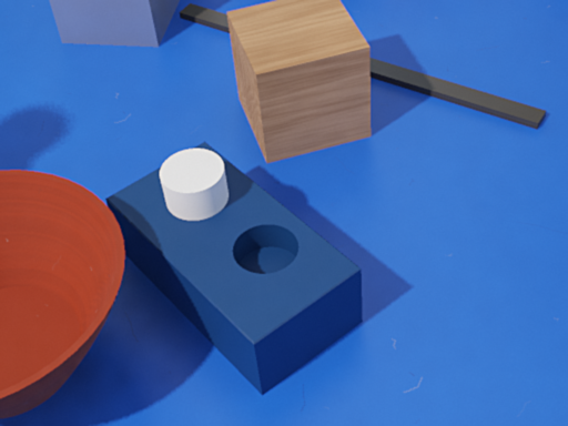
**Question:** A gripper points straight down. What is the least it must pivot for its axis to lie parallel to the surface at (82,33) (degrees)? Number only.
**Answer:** 0

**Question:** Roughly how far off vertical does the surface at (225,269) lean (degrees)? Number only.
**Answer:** 90

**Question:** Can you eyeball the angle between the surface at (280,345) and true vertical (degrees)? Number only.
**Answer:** 0

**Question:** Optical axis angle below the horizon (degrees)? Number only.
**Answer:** 46

